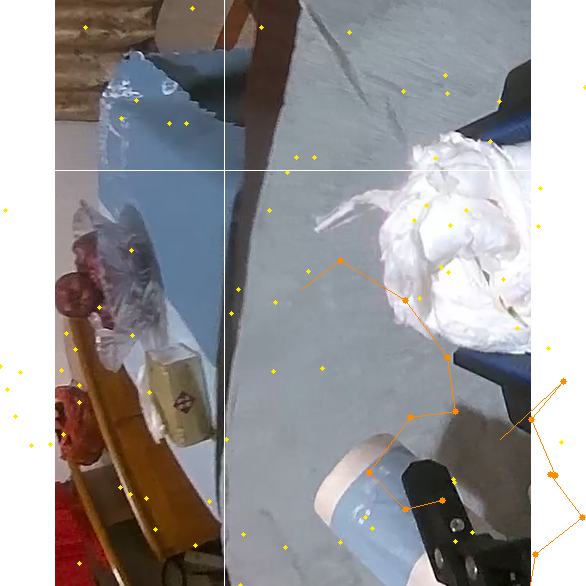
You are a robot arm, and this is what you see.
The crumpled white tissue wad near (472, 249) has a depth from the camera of 9.8 cm.
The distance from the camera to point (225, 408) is 56.3 cm.
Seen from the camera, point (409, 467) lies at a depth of 17.5 cm.
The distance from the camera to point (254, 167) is 39.9 cm.
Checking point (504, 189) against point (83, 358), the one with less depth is point (504, 189).
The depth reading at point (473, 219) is 9.5 cm.
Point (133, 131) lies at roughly 68.8 cm from the camera.
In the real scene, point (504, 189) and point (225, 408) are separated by 51.2 cm, point to point.
